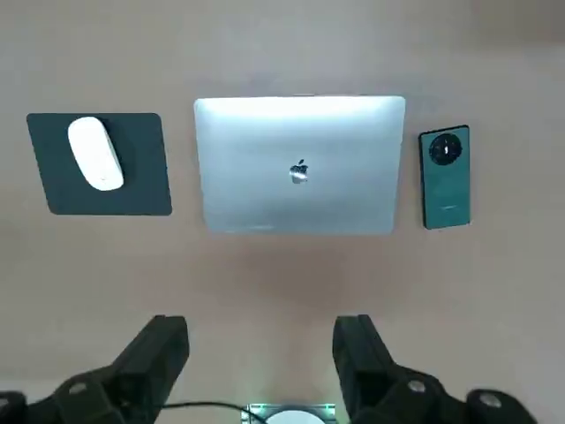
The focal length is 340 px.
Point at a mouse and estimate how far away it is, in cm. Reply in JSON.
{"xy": [94, 155], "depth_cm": 50.9}
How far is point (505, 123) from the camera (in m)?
0.50
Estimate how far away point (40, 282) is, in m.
0.62
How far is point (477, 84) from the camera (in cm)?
48.7
